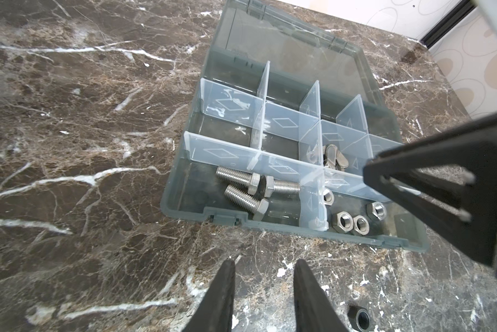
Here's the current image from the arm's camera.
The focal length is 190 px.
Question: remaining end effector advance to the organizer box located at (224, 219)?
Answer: ~6.8 cm

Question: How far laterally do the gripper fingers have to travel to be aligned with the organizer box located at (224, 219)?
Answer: left by 3.4 cm

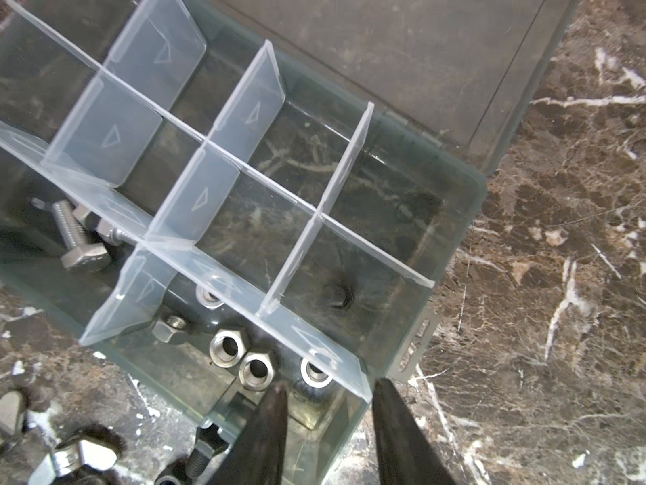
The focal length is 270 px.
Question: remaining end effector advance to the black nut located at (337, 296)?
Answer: ~10.0 cm

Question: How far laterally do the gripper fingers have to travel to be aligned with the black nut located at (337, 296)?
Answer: right by 0.7 cm

